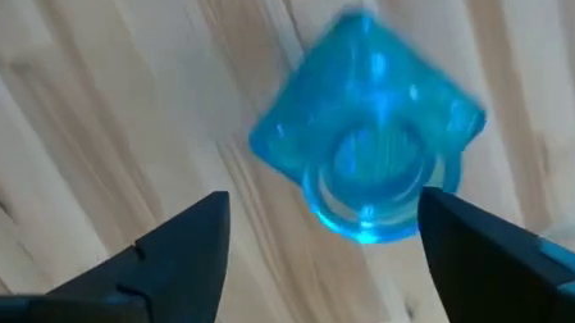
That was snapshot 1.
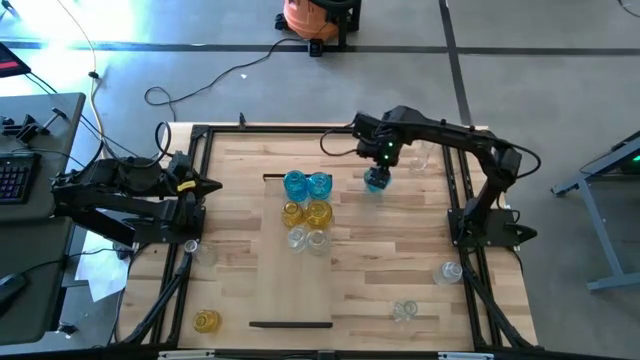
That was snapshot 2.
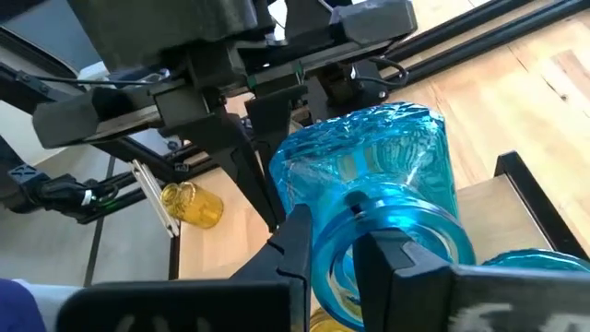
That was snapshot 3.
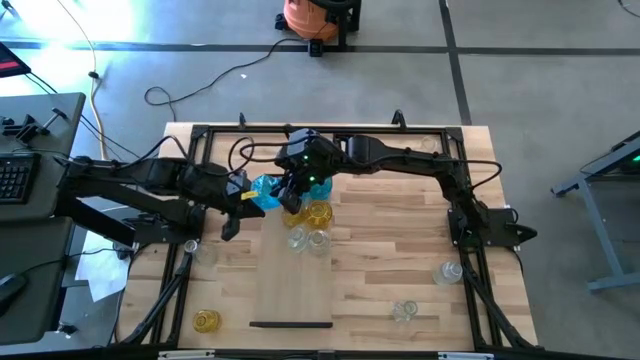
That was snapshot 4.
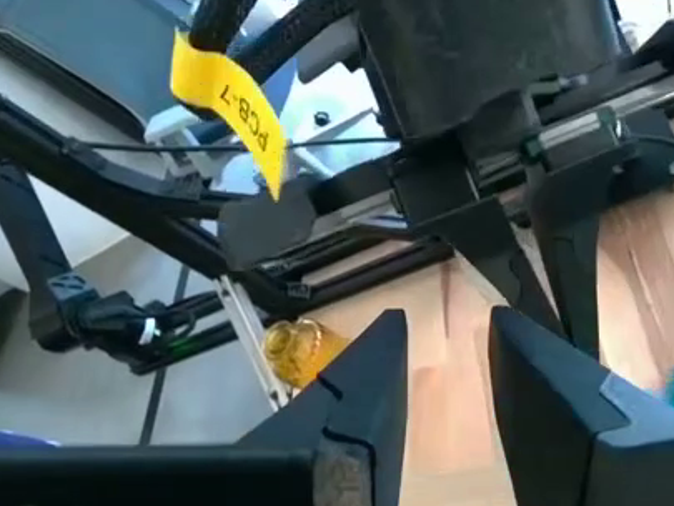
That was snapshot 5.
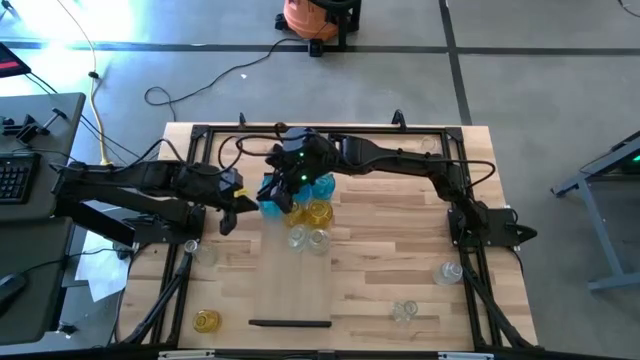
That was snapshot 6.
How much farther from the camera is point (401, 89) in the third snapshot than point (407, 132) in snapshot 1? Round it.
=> 0.34m
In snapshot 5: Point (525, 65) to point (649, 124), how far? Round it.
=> 0.39m
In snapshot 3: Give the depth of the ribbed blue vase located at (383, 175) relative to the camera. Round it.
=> 0.11m
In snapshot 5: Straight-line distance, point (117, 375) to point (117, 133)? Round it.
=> 1.25m
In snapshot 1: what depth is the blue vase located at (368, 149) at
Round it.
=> 0.14m
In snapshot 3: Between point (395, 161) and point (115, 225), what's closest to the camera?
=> Point (395, 161)
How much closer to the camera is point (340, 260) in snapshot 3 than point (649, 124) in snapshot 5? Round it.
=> 0.32m
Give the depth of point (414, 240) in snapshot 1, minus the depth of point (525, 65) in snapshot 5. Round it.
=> 0.17m
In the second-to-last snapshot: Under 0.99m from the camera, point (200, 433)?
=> No
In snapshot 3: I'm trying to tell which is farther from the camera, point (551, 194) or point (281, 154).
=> Point (551, 194)
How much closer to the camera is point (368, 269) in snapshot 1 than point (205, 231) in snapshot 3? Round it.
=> 0.23m
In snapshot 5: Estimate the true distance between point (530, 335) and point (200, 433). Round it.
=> 2.03m
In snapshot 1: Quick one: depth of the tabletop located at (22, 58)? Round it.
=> 0.24m
